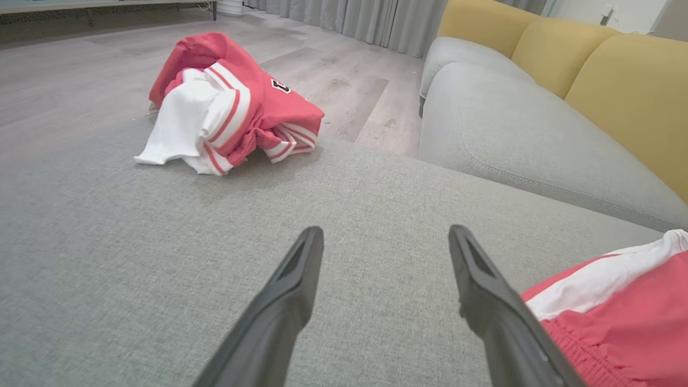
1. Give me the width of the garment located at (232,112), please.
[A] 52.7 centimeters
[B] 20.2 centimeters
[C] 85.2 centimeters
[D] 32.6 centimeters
[B] 20.2 centimeters
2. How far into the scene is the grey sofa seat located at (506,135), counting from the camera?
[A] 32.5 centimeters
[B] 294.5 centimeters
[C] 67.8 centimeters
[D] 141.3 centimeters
[C] 67.8 centimeters
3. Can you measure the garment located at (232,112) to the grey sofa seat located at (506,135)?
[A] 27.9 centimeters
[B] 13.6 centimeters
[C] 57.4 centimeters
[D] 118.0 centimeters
[C] 57.4 centimeters
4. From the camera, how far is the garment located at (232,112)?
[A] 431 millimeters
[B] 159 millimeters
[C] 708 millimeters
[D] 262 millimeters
[D] 262 millimeters
